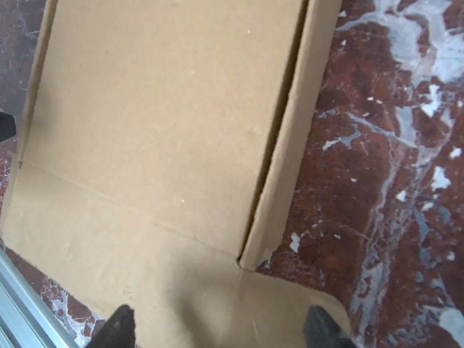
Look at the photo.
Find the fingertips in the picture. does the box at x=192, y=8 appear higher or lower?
Higher
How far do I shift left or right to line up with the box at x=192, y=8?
Left: 0.3 in
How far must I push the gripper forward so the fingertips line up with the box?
~2.7 in
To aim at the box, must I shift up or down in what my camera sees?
Up
